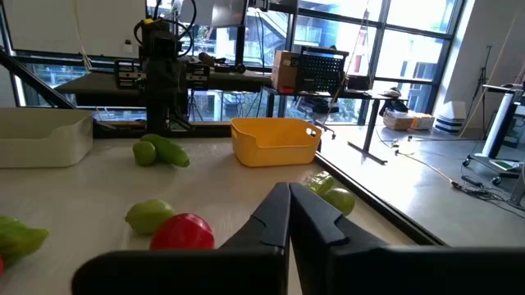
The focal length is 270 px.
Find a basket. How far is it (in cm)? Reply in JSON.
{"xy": [281, 138], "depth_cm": 70.9}
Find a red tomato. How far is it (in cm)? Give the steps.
Position in the image: (183, 233)
Edge pixels: (155, 232), (210, 231)
Size in the image = √((210 − 155)² + (232 − 231)²) = 55 px
True size ≈ 5.9 cm
Depth = focal length × true size / size in the image = 270 × 5.9 / 55 = 29.0 cm
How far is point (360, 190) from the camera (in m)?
0.504
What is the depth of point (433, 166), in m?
3.218
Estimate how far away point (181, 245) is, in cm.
27.2
